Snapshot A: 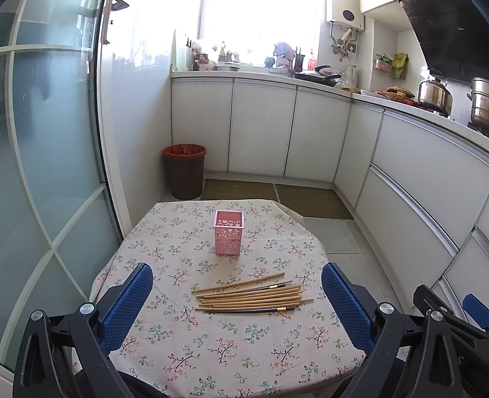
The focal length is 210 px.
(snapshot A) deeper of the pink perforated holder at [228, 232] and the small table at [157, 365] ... The pink perforated holder
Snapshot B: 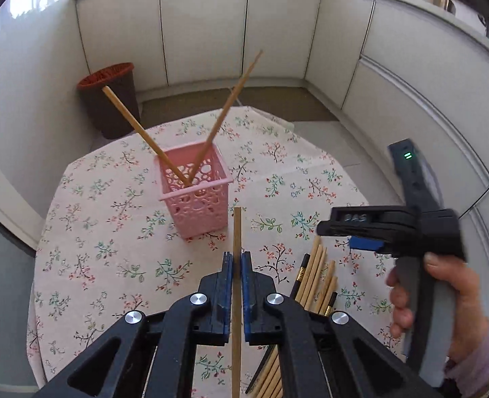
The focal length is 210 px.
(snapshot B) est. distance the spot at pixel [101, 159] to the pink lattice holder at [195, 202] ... 0.28 m
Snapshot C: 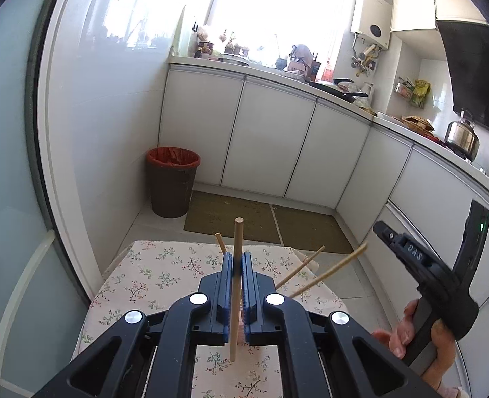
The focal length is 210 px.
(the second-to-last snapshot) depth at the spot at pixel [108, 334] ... 0.05 m
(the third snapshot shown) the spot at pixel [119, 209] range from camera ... 0.72 m
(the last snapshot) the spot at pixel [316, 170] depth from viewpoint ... 1.21 m
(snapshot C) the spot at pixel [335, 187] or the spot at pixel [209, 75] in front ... The spot at pixel [209, 75]
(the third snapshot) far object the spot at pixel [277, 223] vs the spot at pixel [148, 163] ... The spot at pixel [277, 223]
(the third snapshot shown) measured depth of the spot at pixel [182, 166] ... 0.85 m
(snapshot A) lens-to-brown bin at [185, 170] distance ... 1.15 m
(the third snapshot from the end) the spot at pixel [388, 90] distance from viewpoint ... 1.09 m
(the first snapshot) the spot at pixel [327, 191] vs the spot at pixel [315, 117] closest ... The spot at pixel [315, 117]
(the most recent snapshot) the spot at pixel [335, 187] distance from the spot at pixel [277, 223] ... 0.47 m
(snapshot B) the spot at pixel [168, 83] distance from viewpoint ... 0.92 m
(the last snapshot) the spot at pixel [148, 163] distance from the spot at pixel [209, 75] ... 0.53 m
